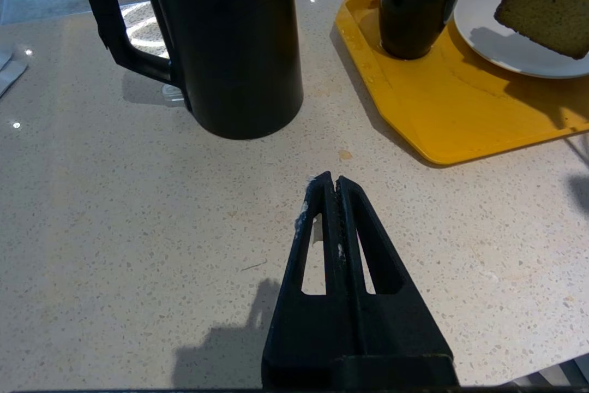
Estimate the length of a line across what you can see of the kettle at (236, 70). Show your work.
True size ≈ 17.4 cm
Opposite edges: (129, 70), (300, 70)
Size in pixels = 300 - 129 = 171 px
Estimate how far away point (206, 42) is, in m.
0.294
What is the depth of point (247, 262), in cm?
32.5
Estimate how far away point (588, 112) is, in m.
0.409
